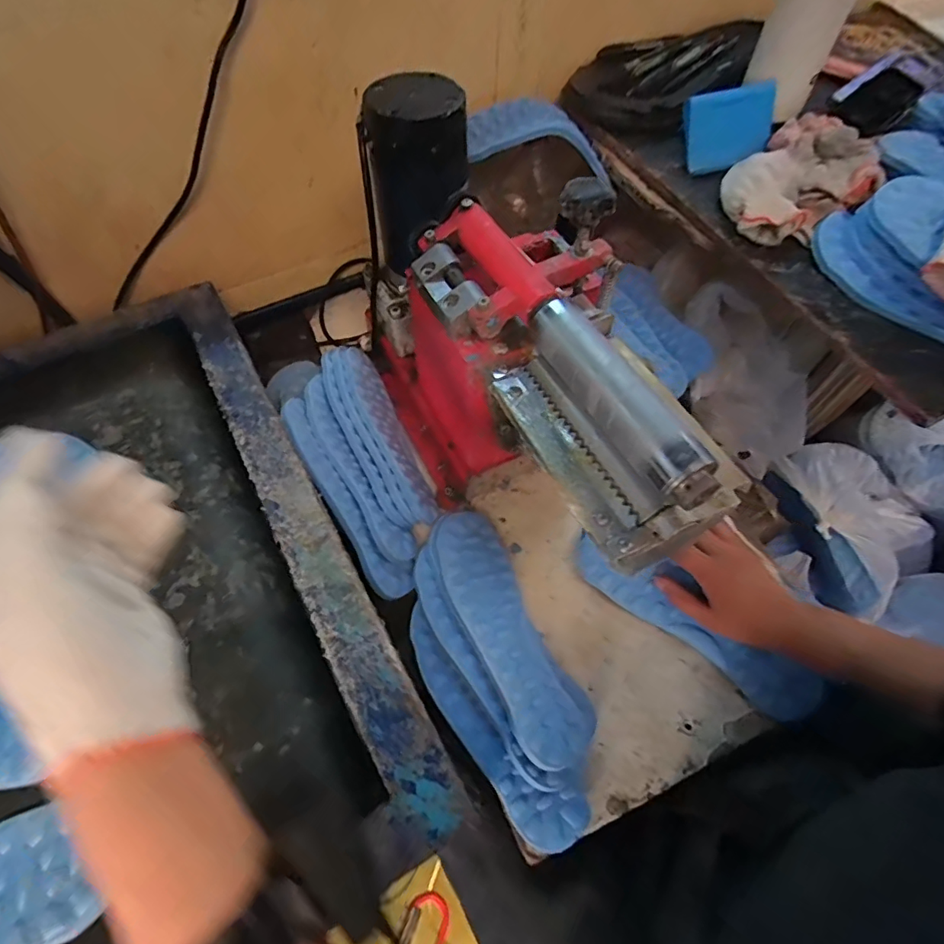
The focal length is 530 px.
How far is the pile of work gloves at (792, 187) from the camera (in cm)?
54.3
